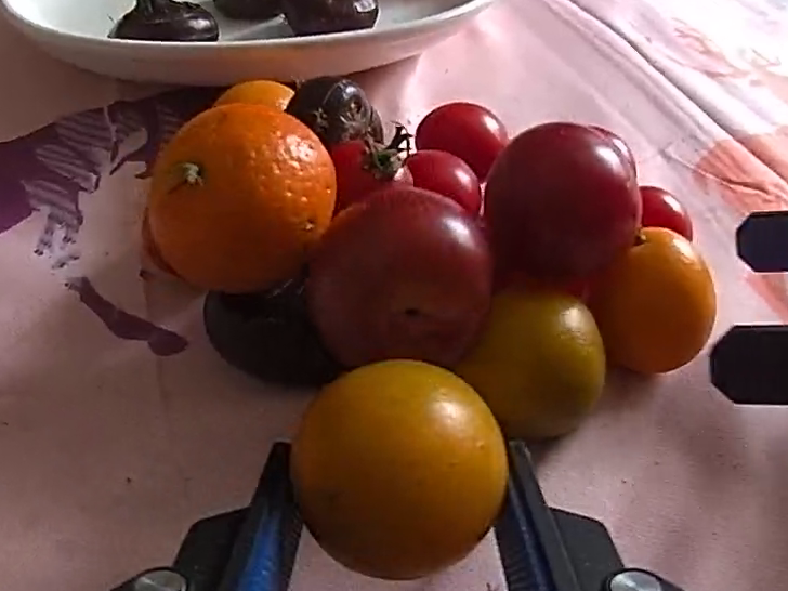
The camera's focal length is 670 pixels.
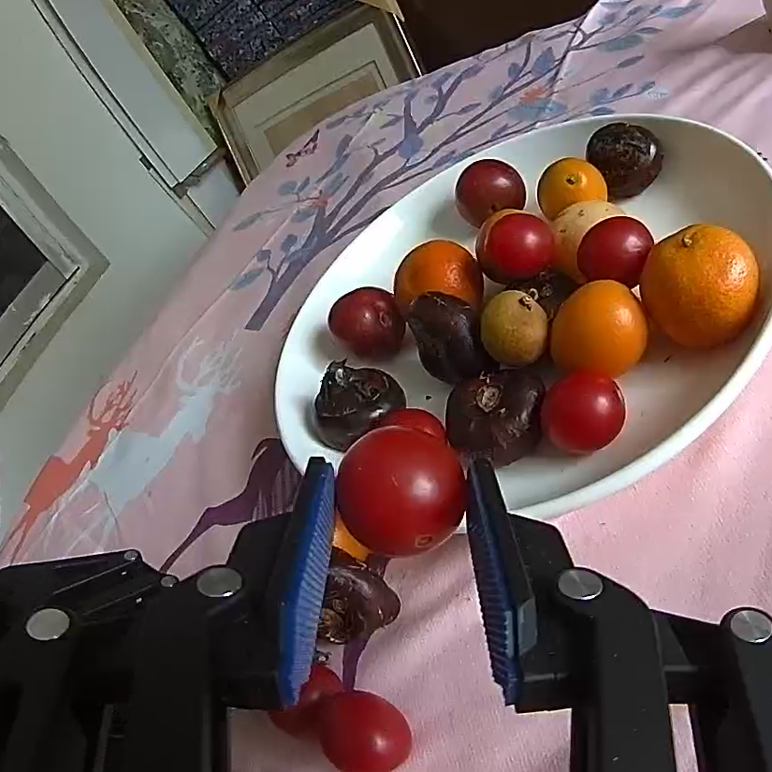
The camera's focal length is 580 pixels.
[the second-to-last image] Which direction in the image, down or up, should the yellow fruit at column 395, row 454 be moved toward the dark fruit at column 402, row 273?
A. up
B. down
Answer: A.
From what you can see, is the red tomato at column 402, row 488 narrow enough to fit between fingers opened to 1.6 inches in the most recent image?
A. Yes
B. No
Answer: A.
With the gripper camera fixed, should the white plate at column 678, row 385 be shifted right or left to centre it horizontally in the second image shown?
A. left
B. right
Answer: A.
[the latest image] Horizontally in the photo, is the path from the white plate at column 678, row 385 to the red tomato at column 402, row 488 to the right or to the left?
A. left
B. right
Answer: A.
